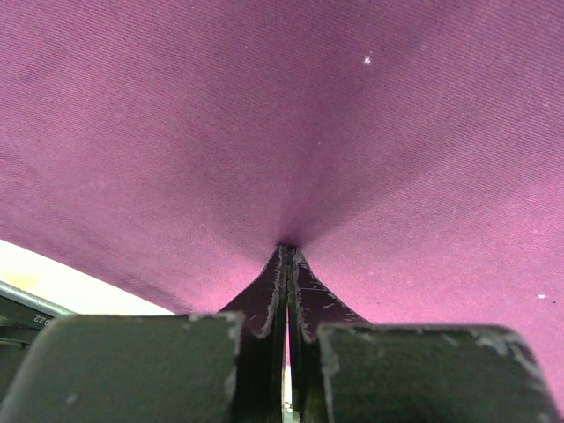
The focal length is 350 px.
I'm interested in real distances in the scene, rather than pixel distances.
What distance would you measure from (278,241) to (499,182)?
0.08 metres

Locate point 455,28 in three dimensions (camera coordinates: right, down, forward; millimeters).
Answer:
(41, -45, 83)

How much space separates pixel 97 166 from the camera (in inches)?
5.06

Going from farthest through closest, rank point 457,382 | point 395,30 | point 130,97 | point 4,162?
point 4,162 → point 130,97 → point 395,30 → point 457,382

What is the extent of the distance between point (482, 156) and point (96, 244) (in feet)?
0.54

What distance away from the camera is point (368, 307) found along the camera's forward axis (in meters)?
0.17

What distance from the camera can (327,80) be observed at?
0.10 meters

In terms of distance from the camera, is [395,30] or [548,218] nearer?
[395,30]

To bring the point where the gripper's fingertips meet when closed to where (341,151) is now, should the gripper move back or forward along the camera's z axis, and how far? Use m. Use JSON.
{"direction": "back", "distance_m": 0.038}

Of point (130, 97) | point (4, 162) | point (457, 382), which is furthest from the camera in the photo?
point (4, 162)

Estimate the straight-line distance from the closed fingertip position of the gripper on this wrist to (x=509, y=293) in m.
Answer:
0.10

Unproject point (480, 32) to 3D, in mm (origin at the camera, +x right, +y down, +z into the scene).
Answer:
(47, -44, 83)

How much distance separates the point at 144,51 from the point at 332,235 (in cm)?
9.0

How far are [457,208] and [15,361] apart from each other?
0.865 feet

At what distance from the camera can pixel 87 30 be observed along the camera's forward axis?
9.4cm

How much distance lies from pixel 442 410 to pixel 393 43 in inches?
3.33

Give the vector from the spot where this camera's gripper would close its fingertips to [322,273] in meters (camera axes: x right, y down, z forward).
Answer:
(0.015, 0.009, 0.007)

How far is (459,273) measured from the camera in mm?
145

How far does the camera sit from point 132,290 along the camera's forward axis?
7.38 inches

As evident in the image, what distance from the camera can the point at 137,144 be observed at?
0.390ft

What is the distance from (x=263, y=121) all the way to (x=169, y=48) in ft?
0.11

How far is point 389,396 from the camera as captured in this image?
30 mm

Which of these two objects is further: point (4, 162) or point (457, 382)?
point (4, 162)

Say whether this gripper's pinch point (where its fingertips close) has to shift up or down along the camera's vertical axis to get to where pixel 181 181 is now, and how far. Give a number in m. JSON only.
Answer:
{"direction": "up", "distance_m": 0.031}

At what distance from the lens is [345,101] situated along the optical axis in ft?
0.33

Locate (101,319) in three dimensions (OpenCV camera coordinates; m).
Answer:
(-0.019, 0.011, 0.035)

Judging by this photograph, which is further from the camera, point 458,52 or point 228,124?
point 228,124
